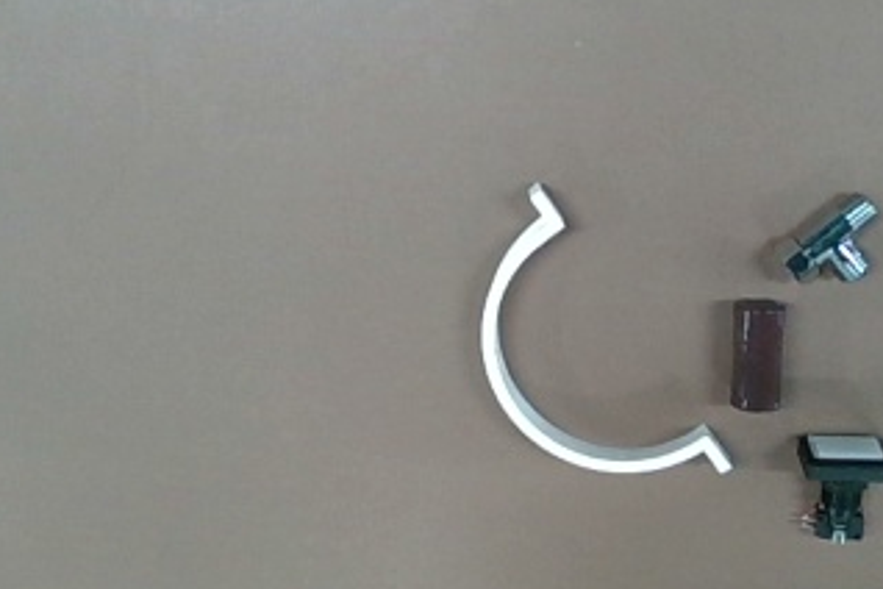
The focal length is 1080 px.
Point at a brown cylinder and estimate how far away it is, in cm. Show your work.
Pixel: (759, 320)
Edge pixels: (756, 410), (760, 302)
Apparent span = sqrt((760 - 756)^2 + (410 - 302)^2) = 108 px
True span ≈ 6.3 cm
Distance from the camera = focal length * true span / apparent span = 1080 * 6.3 / 108 = 63.0 cm
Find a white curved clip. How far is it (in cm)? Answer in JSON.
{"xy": [695, 445], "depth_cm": 62.9}
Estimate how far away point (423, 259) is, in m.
0.64
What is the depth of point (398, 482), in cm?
66.9
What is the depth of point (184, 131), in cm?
63.7
